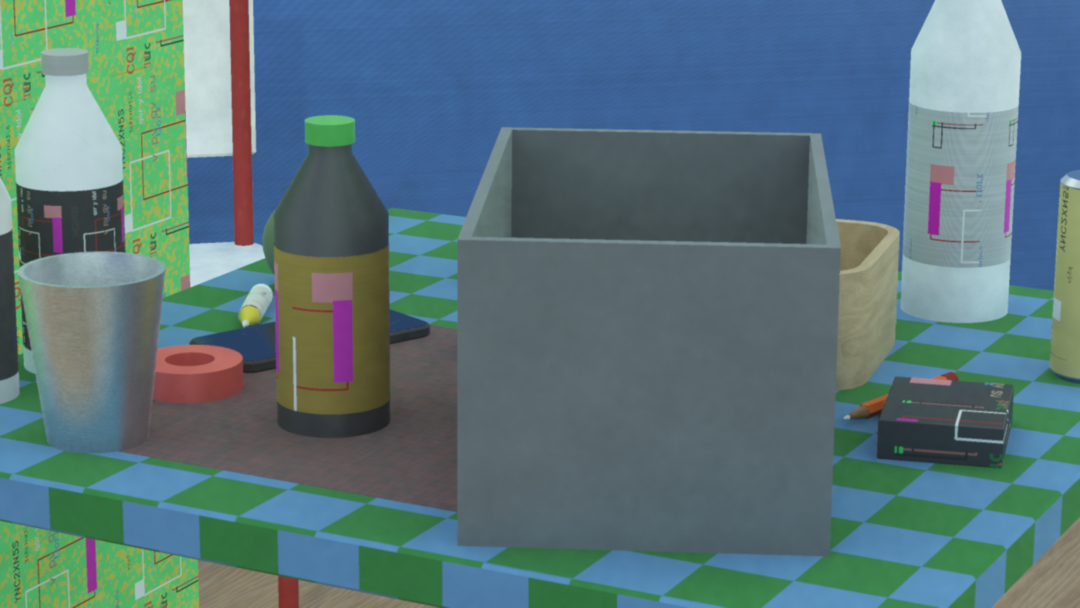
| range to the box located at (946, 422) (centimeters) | 162 |
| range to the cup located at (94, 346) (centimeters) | 161 |
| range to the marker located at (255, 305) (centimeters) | 190 |
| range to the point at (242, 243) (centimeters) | 400 |
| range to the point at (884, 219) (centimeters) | 464 |
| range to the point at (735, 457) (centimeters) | 146 |
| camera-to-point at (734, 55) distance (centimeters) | 450 |
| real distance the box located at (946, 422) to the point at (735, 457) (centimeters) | 21 |
